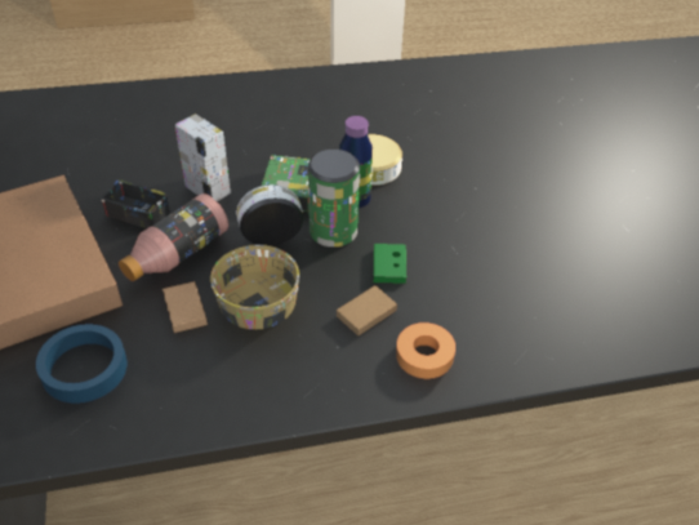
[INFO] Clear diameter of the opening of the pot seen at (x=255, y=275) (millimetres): 104
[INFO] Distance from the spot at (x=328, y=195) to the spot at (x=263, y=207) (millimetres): 85
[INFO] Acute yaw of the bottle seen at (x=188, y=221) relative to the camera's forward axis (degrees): 39
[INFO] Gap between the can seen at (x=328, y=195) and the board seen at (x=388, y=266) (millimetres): 32
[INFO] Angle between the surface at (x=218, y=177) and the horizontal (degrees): 90
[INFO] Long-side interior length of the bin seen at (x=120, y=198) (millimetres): 73
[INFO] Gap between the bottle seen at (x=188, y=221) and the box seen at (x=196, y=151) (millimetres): 33
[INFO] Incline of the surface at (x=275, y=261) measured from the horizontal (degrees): 83
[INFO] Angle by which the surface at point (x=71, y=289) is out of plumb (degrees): 90
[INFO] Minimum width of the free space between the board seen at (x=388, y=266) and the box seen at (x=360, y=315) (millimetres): 18
